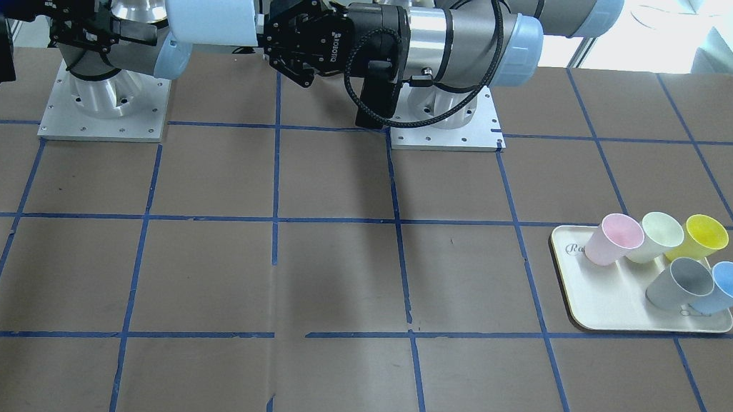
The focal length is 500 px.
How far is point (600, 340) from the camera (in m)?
0.872
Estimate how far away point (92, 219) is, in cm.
94.8
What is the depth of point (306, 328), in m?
0.863
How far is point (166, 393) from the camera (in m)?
0.797
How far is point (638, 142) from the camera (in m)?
1.117
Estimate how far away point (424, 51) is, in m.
0.523
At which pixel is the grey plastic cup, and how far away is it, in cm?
(685, 281), 88.7 cm
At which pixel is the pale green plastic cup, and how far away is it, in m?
(661, 230), 0.931 m
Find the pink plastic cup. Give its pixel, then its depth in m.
(616, 233), 0.936 m
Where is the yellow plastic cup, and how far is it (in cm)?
(701, 235), 93.0 cm
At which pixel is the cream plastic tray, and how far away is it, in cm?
(614, 296), 91.4 cm
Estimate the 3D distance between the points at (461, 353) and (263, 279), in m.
0.369
